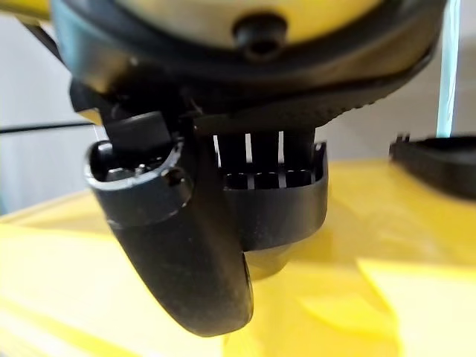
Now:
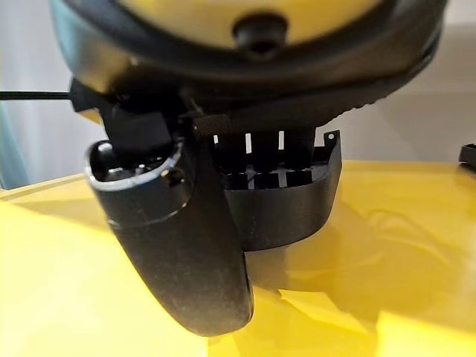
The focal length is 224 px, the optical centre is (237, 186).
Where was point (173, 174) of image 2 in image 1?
on the gripper
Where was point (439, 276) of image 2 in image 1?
[332, 234]
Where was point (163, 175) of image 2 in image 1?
on the gripper
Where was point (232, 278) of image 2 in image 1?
on the gripper
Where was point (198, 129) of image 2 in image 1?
on the gripper
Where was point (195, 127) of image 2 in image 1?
on the gripper
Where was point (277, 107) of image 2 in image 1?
on the gripper
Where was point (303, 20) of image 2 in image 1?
on the gripper
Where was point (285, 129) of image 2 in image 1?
on the gripper
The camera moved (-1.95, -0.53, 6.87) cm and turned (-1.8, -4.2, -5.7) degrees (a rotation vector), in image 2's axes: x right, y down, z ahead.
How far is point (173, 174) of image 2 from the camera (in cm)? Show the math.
Match in image 1: it moves with the camera, so can't triangulate
Depth ≈ 5.5 cm
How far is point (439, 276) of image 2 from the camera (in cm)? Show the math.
Match in image 1: (332, 234)
Lens distortion: small
Without the rotation = (332, 234) rotated by (1.8, 4.2, 5.7) degrees = (346, 238)
Shift in x = 346 - 439 = -93 px
Pixels from centre = 346 - 237 = 109 px
Depth = (focal length · move right - pixels from centre · move ahead) / shift = (224 · (-1.95) - 109 · 6.87) / (-93) = (-436.8 - 748.83) / (-93) = -1185.63 / (-93) = 12.7 cm
